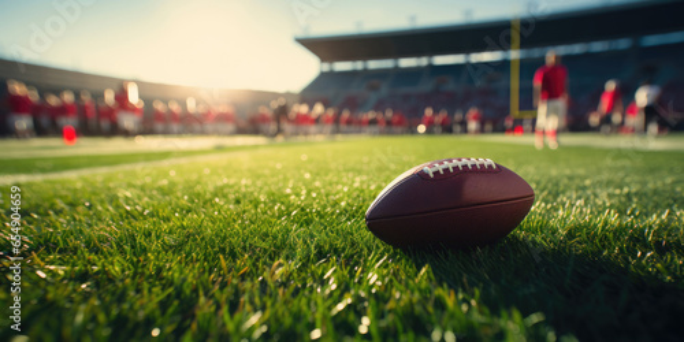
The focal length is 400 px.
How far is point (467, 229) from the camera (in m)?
0.624
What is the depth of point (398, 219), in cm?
61.9
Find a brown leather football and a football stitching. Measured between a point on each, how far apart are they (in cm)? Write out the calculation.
Brown leather football: pixel (450, 204), depth: about 61.5 cm
Football stitching: pixel (458, 164), depth: about 64.0 cm
Offset across the image: about 6.4 cm
Depth offset = 64.0 - 61.5 = 2.5 cm
Distance = sqrt(offset across the image^2 + depth offset^2) = sqrt(6.4^2 + 2.5^2) = 6.9 cm
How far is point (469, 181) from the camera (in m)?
0.634
